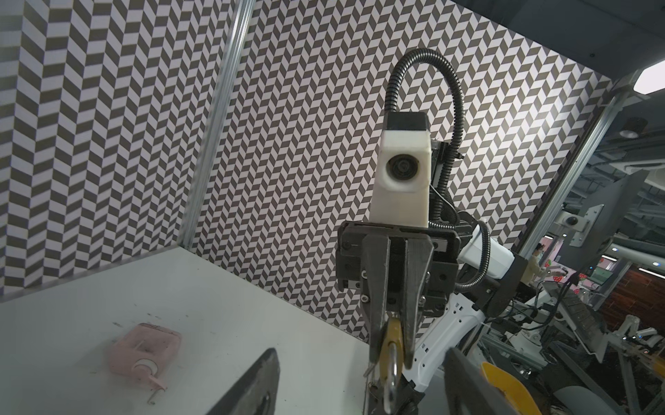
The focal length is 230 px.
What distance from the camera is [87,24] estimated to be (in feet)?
1.32

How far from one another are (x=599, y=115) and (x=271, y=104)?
0.92m

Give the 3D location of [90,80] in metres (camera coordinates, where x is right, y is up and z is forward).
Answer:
(-0.496, 0.257, 0.433)

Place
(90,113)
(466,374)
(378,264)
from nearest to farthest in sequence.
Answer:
(466,374) < (378,264) < (90,113)

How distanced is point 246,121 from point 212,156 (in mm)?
156

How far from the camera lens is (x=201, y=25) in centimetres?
57.8

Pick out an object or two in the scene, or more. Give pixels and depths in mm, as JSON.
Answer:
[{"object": "pink bottle", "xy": [144, 348], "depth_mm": 394}]

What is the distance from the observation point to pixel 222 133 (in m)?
0.75

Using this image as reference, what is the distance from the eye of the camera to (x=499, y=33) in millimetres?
621

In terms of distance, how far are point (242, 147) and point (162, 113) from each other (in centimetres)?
21.0

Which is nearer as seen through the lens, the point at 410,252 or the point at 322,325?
the point at 410,252

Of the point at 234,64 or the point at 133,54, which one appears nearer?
the point at 133,54

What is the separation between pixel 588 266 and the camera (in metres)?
0.53

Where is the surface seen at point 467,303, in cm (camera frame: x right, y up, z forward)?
(21.4, -14.0, 46.5)

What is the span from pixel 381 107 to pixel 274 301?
0.65 metres

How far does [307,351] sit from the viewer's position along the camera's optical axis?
61.3 cm

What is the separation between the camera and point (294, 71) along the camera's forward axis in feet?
2.27

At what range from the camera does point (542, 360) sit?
3.636 ft
